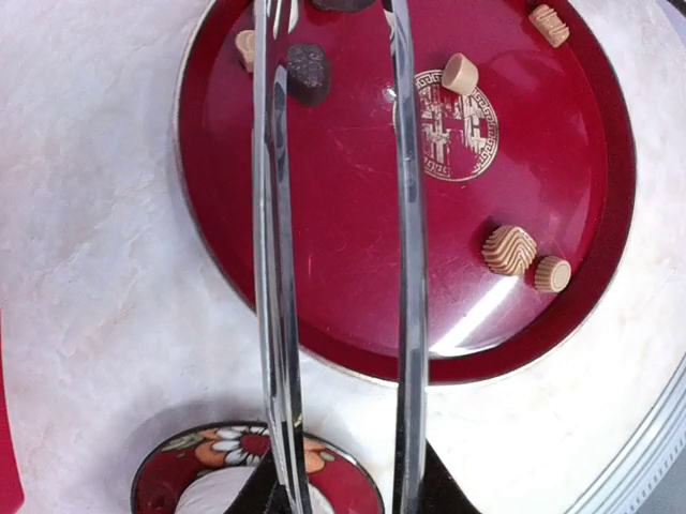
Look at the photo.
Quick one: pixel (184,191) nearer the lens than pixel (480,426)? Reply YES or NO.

YES.

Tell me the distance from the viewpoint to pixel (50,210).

174 mm.

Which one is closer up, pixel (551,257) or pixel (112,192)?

Pixel (112,192).

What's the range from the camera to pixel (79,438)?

181 mm.

